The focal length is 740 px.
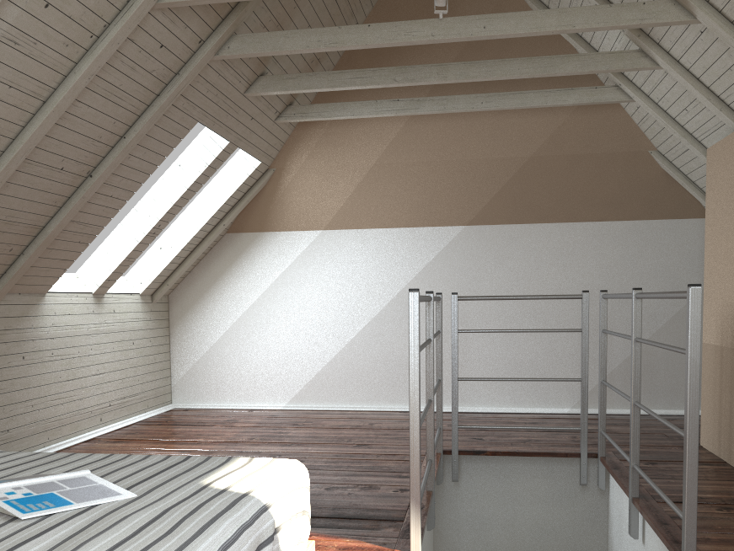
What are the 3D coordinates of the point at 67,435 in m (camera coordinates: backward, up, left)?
(-4.05, -0.89, 1.68)

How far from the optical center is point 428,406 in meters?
2.82

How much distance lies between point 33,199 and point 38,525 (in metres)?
2.41

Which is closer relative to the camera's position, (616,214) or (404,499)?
(404,499)

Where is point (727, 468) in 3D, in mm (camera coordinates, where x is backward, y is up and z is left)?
(-3387, -885, -1657)

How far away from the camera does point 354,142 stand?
195 inches

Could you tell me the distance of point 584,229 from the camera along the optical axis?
509 centimetres

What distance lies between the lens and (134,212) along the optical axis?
4371 millimetres

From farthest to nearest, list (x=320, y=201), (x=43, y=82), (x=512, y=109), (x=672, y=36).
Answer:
(x=320, y=201) → (x=512, y=109) → (x=672, y=36) → (x=43, y=82)

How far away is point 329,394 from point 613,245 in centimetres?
220

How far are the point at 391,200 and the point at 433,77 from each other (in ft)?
4.65

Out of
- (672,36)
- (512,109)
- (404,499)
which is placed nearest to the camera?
(404,499)

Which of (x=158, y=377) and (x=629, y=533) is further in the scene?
(x=158, y=377)

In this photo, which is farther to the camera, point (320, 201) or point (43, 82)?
point (320, 201)

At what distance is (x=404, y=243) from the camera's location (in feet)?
17.3

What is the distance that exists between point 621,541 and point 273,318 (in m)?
2.92

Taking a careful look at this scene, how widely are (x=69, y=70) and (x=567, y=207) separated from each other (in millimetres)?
3346

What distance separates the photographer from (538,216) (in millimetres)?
5110

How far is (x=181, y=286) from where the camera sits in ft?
18.0

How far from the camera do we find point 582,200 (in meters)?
5.01

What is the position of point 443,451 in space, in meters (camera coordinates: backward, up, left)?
(-3.83, -0.92, -0.40)

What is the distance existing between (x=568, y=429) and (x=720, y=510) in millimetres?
1075

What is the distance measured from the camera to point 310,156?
5034 mm
